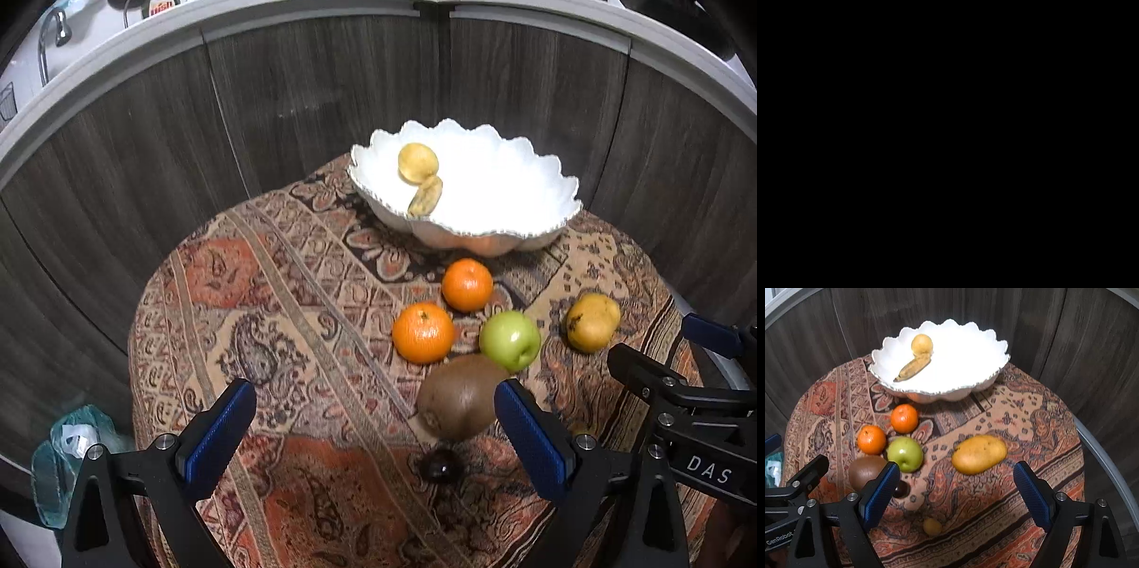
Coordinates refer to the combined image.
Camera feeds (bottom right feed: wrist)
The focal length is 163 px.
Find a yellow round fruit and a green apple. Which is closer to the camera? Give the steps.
Yellow round fruit: pixel (921, 343), depth: about 34.5 cm
Green apple: pixel (905, 454), depth: about 19.2 cm
Depths: 19.2 < 34.5
Closer: green apple
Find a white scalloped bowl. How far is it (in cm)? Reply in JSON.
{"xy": [980, 383], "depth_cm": 24.5}
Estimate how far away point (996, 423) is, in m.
0.267
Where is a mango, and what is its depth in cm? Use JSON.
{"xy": [979, 454], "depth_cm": 19.7}
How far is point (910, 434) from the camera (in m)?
0.254
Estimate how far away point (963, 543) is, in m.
0.155
